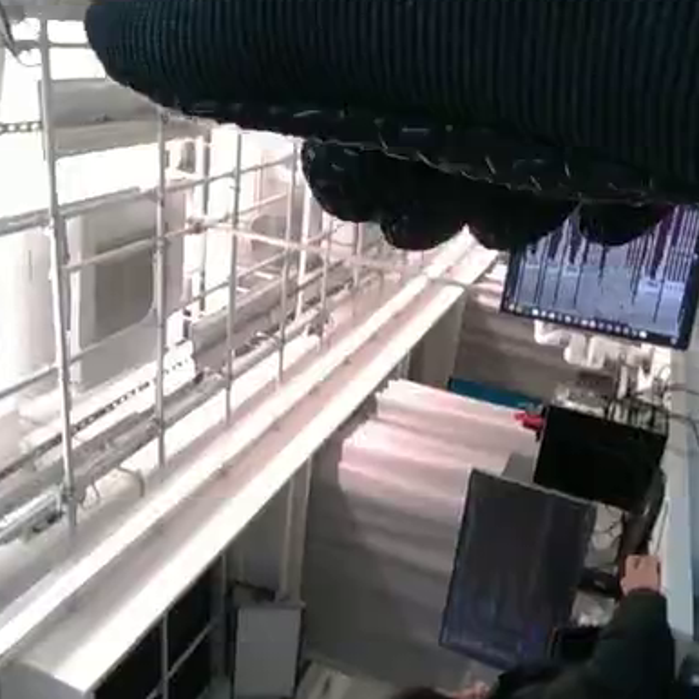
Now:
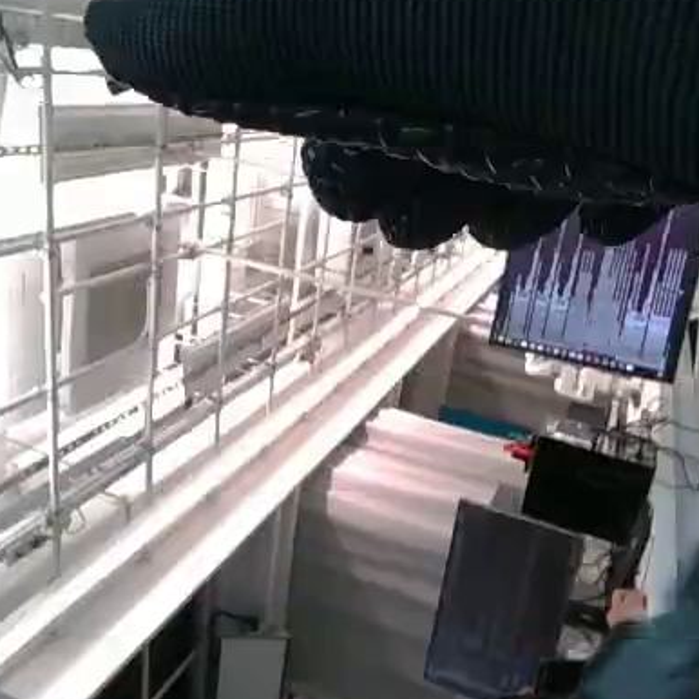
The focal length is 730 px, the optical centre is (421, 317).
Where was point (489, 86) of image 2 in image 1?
on the gripper
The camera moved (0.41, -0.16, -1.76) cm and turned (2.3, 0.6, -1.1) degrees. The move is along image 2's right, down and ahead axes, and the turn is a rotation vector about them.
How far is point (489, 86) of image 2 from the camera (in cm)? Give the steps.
Match in image 1: it moves with the camera, so can't triangulate
Estimated depth: about 6.2 cm
